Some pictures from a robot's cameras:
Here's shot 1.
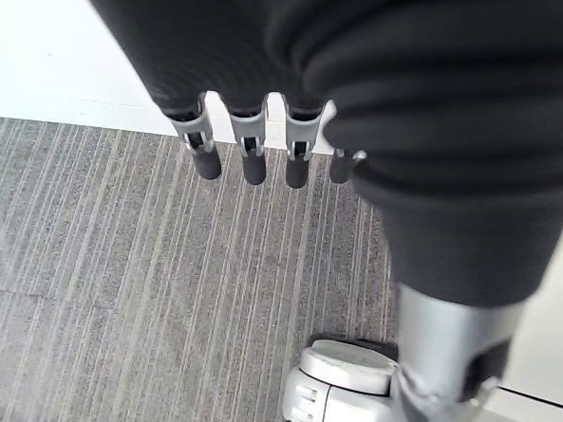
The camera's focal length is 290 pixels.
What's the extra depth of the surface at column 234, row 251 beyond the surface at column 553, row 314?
33.7 centimeters.
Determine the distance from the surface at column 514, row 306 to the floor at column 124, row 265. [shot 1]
71.9 centimeters.
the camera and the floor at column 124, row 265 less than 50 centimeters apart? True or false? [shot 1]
False.
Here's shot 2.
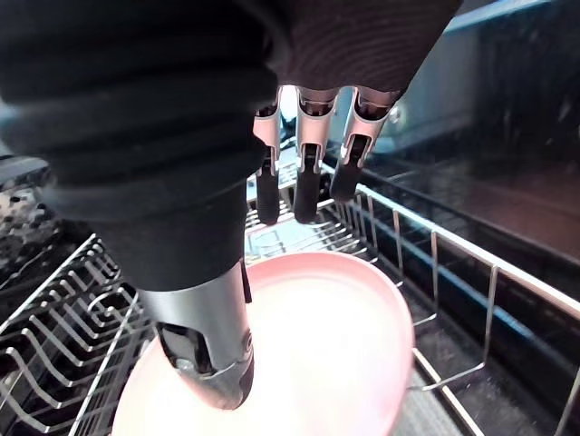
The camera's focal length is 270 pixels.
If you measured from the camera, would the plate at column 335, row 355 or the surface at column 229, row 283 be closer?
The surface at column 229, row 283.
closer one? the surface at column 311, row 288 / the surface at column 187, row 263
The surface at column 187, row 263.
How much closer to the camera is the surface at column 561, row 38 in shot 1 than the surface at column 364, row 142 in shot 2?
9.4 centimeters.
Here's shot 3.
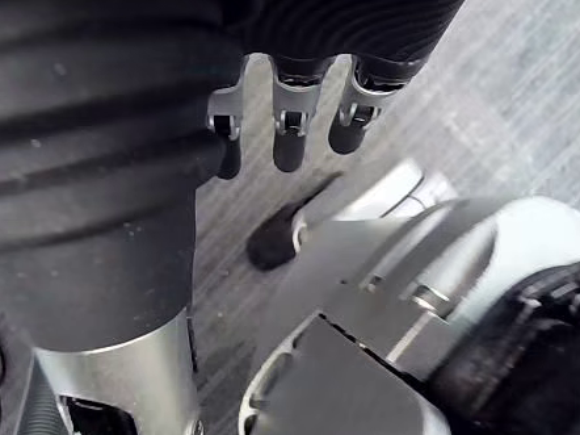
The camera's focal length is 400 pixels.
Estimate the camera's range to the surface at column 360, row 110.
18.3 centimeters.
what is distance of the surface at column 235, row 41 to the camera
6.6 centimeters.
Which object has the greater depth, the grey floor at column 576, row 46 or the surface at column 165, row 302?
The grey floor at column 576, row 46.
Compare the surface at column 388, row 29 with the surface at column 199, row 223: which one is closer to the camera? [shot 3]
The surface at column 388, row 29.
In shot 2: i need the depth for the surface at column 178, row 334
7.8 centimeters.
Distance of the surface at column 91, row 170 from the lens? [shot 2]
4.9 centimeters.
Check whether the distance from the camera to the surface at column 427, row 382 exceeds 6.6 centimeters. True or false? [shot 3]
True.
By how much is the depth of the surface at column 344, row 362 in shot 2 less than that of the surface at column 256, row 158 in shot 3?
40.1 centimeters.
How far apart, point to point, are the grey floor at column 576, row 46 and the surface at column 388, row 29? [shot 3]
62.6 centimeters.
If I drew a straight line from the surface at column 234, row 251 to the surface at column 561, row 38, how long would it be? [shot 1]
63.5 centimeters.
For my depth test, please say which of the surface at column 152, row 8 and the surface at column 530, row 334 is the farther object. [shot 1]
The surface at column 530, row 334.
